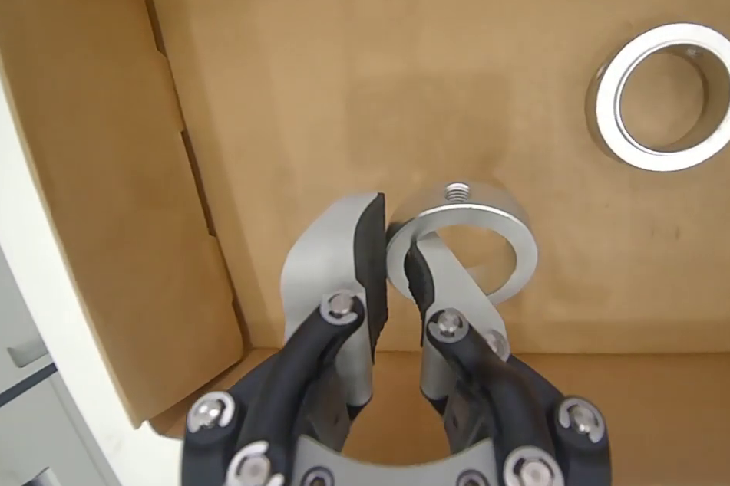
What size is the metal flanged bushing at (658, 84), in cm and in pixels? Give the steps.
Real size ≈ 4.9 cm
Edge pixels: (622, 48), (722, 148)
Size in the image = √((722 - 622)² + (148 - 48)²) = 141 px
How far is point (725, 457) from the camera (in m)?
0.112
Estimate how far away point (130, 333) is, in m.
0.160
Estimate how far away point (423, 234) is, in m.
0.119
